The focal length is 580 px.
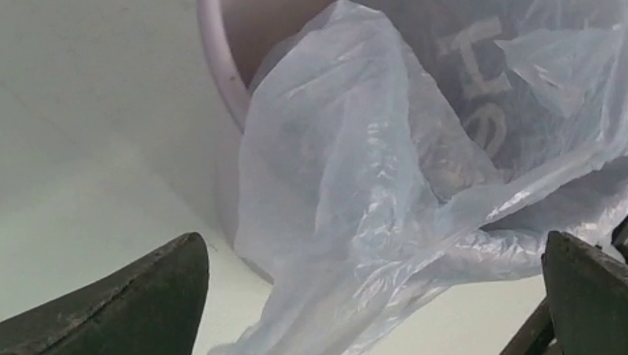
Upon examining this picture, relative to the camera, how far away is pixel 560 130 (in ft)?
0.782

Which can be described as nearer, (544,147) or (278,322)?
(278,322)

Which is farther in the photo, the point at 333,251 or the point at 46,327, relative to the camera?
the point at 333,251

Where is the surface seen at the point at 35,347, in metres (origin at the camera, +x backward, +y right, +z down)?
(-0.082, -0.037, 0.023)

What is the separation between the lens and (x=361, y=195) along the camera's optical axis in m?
0.200

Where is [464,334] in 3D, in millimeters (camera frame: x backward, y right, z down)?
(-504, 136, 141)

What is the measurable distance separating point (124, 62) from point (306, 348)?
0.401 meters

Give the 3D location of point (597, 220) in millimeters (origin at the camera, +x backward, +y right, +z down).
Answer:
(-248, 130, 20)

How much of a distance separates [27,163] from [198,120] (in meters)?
0.136

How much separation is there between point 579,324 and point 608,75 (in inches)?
5.71

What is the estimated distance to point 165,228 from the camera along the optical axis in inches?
18.92

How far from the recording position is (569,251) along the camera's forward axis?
0.403ft

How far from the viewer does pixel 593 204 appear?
257mm

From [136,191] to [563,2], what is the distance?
0.356 metres

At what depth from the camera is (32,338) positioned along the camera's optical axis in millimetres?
86

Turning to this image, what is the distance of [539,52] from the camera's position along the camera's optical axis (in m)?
0.246

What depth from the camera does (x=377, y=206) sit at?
19.9cm

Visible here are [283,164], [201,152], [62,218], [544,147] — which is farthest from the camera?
[201,152]

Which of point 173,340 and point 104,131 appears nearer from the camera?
point 173,340

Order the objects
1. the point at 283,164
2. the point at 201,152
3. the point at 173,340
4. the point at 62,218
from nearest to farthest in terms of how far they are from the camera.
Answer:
1. the point at 173,340
2. the point at 283,164
3. the point at 62,218
4. the point at 201,152

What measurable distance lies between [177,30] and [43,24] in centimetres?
10.9

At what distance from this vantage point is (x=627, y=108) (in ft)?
0.713

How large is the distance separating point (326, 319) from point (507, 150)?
13.5 cm
